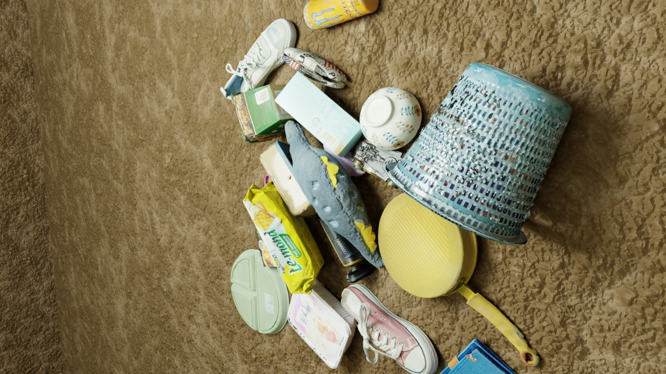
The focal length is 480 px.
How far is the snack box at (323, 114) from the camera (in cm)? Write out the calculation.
Edges: (285, 85), (354, 145)
Actual size across the line of sight ≈ 17.7 cm
Size in pixels = √((354 − 285)² + (145 − 85)²) = 91 px
Depth = focal length × actual size / size in pixels = 480 × 17.7 / 91 = 93.4 cm
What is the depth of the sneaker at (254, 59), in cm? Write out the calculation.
Edges: (223, 94), (295, 27)
Actual size across the line of sight ≈ 22.1 cm
Size in pixels = √((295 − 223)² + (94 − 27)²) = 98 px
Depth = focal length × actual size / size in pixels = 480 × 22.1 / 98 = 108.2 cm
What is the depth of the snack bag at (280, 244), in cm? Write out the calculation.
Edges: (252, 184), (310, 292)
Actual size across the line of sight ≈ 26.1 cm
Size in pixels = √((310 − 252)² + (292 − 184)²) = 123 px
Depth = focal length × actual size / size in pixels = 480 × 26.1 / 123 = 101.9 cm
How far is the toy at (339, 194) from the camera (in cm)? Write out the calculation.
Edges: (287, 121), (378, 268)
Actual size across the line of sight ≈ 33.5 cm
Size in pixels = √((378 − 287)² + (268 − 121)²) = 173 px
Depth = focal length × actual size / size in pixels = 480 × 33.5 / 173 = 92.9 cm
